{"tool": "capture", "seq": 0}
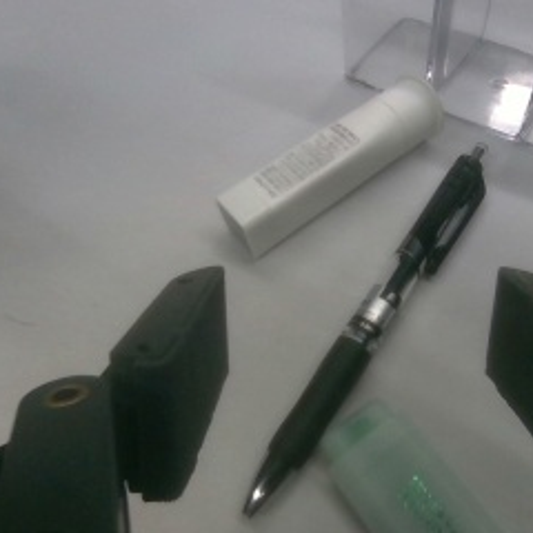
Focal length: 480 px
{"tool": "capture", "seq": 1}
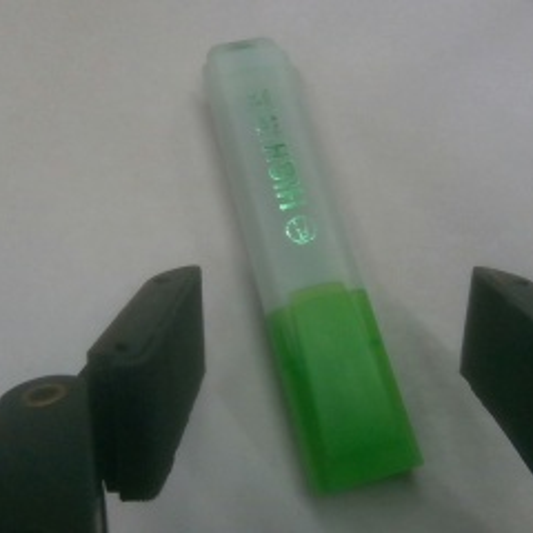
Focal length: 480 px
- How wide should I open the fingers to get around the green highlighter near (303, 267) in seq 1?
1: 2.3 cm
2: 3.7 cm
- 1
